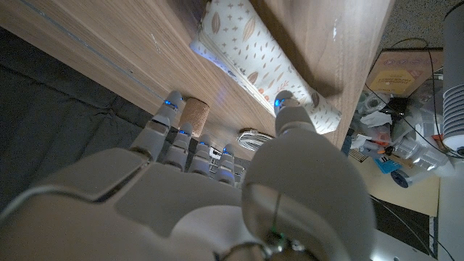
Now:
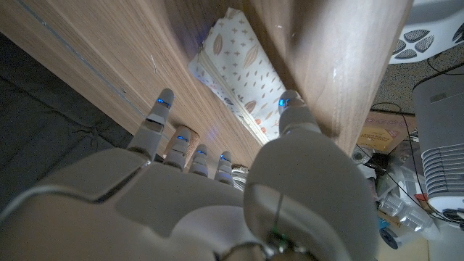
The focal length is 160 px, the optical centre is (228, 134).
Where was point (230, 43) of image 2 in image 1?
[228, 20]
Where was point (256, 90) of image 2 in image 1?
[257, 61]
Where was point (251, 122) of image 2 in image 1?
[255, 91]
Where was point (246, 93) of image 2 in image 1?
[248, 65]
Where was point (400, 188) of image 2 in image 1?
[416, 131]
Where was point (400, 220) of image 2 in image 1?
[413, 162]
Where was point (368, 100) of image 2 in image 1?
[370, 55]
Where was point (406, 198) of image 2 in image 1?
[422, 140]
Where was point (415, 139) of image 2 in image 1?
[440, 77]
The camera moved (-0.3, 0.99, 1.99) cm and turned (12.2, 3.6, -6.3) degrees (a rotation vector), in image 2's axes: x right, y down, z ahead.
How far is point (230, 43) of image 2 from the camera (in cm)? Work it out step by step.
Same point in image 1: (228, 20)
Lens distortion: small, but non-square pixels can throw off triangulation
Depth ≈ 13.1 cm
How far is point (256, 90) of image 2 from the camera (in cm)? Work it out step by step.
Same point in image 1: (257, 61)
Lens distortion: small, but non-square pixels can throw off triangulation
Depth ≈ 15.3 cm
